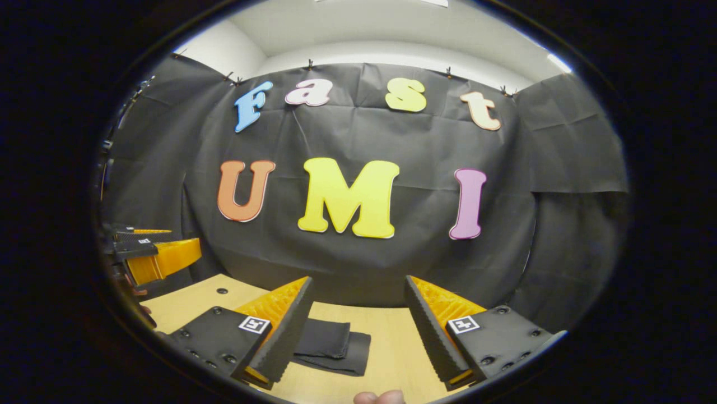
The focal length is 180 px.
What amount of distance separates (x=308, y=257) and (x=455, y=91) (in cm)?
118.1

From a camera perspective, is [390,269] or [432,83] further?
[432,83]

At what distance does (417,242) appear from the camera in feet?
1.980

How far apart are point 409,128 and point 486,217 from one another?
52.6cm

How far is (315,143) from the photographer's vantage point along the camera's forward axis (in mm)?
646

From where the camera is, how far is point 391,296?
622 mm

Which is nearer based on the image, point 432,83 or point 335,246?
point 335,246

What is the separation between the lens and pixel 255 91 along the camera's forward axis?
64.4 cm

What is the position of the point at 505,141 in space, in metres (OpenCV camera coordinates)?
(0.741, -0.372, 0.624)

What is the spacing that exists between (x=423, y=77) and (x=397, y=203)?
0.838 meters

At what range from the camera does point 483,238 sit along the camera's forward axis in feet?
1.991

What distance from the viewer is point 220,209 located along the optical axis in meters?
0.605

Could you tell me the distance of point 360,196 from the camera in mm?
630

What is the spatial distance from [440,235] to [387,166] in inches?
13.53

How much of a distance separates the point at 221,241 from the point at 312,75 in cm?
100.5

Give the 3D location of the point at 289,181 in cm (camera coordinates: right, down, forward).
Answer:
(-26.5, -10.8, 64.2)

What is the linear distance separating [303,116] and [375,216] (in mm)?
547

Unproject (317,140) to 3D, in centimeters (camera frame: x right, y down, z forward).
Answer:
(-16.1, -29.1, 64.6)

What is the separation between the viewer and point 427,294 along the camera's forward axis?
10.6cm

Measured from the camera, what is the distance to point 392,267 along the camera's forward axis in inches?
23.89
